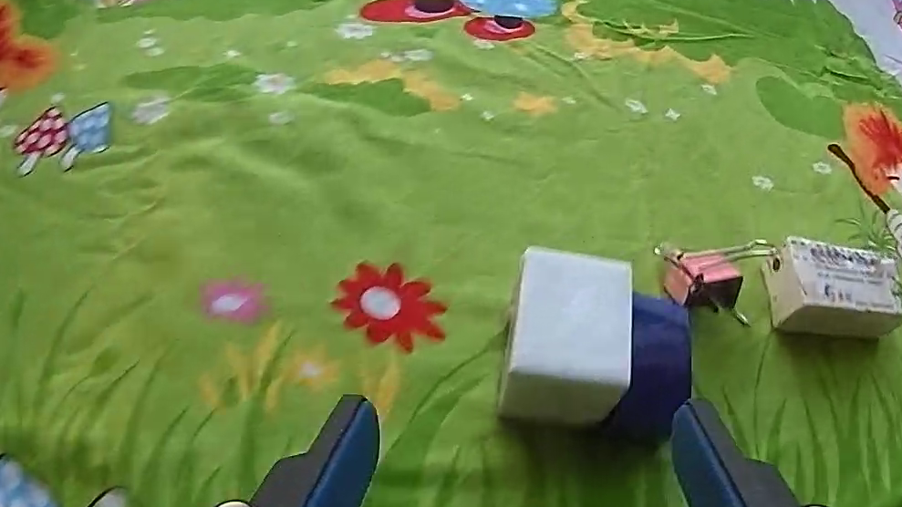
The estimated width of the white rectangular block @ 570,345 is 3.4 cm.
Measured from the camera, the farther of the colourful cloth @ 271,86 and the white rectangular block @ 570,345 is the colourful cloth.
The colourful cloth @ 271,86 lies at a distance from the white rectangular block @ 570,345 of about 18.7 cm.
